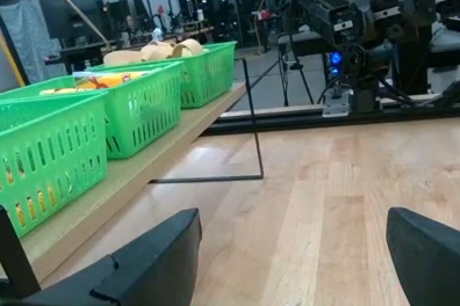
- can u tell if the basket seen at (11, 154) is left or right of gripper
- left
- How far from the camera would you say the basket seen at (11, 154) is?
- roughly 17.3 centimeters
